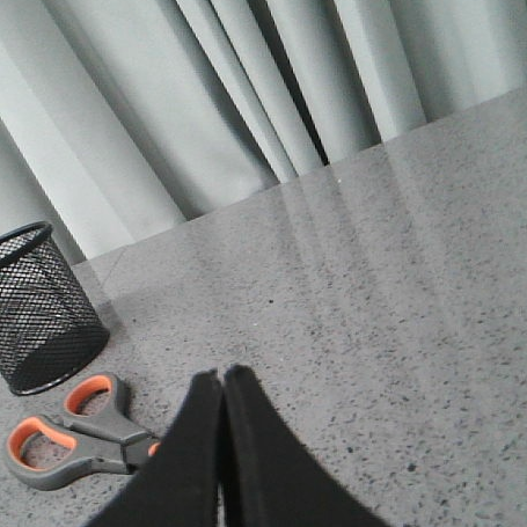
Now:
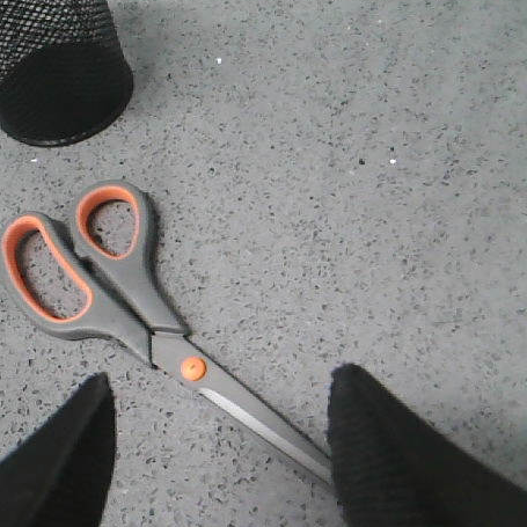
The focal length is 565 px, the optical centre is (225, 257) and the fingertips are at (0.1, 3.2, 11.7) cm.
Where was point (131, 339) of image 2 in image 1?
[107, 453]
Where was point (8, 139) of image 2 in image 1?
[19, 398]
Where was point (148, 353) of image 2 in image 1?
[122, 458]
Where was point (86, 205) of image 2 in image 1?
[72, 398]
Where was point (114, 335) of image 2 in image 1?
[93, 458]
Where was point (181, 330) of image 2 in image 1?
[146, 433]
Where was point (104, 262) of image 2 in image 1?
[85, 420]
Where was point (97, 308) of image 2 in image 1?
[80, 446]
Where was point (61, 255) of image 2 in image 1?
[52, 429]
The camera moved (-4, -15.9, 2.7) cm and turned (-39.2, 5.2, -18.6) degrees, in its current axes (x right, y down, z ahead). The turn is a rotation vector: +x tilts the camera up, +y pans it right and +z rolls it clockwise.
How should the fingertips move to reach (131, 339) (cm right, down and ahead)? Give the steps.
Same point in image 1: (107, 453)
Lens distortion: small
Without the rotation = (107, 453) rotated by (39.2, -5.2, 18.6) degrees = (54, -4)
Parallax in y = -4 - 339 = -343 px
Pixels from centre = -4 - 257 = -261 px
Depth = (focal length × move down - pixels from centre × move ahead) / parallax = (565 × (-15.9) - (-261) × 2.7) / (-343) = (-8983.5 - (-704.7)) / (-343) = -8278.8 / (-343) = 24.1 cm
Right of the camera = (x - centre x) × depth / focal length = (131 - 225) × 24.1 / 565 = -4.0 cm
Down from the camera = (y - centre y) × depth / focal length = (339 - 257) × 24.1 / 565 = 3.5 cm
Offset = (right, down, depth) - fingertips = (-4.0, 3.5, 24.1) - (0.1, 3.2, 11.7) = (-4.1, 0.3, 12.4) cm
Between the fingers? no
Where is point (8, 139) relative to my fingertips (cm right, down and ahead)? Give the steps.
Same point in image 1: (19, 398)
Lens distortion: small
Without the rotation = (19, 398) rotated by (39.2, -5.2, 18.6) degrees = (-40, -105)
Parallax in y = -105 - 139 = -244 px
Pixels from centre = -105 - 257 = -362 px
Depth = (focal length × move down - pixels from centre × move ahead) / parallax = (565 × (-15.9) - (-362) × 2.7) / (-244) = (-8983.5 - (-977.4)) / (-244) = -8006.1 / (-244) = 32.8 cm
Right of the camera = (x - centre x) × depth / focal length = (8 - 225) × 32.8 / 565 = -12.6 cm
Down from the camera = (y - centre y) × depth / focal length = (139 - 257) × 32.8 / 565 = -6.9 cm
Offset = (right, down, depth) - fingertips = (-12.6, -6.9, 32.8) - (0.1, 3.2, 11.7) = (-12.7, -10.1, 21.1) cm
Between the fingers? no
